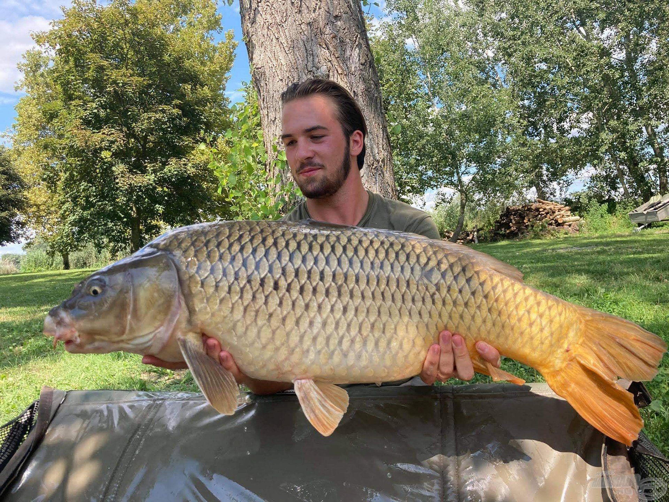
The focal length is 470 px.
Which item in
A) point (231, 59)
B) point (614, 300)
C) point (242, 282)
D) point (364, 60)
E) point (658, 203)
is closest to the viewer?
point (242, 282)

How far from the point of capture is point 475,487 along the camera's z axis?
4.67ft

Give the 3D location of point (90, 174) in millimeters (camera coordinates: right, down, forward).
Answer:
(-7221, -2263, 13945)

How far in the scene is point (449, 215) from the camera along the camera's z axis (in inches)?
774

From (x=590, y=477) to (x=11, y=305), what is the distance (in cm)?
830

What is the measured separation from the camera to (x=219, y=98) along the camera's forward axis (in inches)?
682

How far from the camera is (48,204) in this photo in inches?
680

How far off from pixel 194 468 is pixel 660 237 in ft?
35.7

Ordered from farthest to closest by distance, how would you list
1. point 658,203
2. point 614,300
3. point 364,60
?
1. point 658,203
2. point 614,300
3. point 364,60

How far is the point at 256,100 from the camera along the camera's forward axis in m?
3.59

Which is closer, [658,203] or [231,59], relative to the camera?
[658,203]

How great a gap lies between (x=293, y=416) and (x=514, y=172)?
18.7m

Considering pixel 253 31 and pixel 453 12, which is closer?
pixel 253 31

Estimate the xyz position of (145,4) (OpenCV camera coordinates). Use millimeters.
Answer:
(-6238, -8124, 15555)

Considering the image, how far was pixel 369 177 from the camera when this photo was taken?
8.95ft

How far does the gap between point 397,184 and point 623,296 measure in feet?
40.6

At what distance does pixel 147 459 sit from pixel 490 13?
76.1 ft

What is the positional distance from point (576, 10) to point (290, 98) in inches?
781

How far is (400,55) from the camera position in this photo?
761 inches

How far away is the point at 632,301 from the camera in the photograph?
364 cm

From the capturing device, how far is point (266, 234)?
1382 mm

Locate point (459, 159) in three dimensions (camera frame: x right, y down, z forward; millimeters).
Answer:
(4717, -3467, 17797)

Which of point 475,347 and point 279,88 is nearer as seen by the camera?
point 475,347
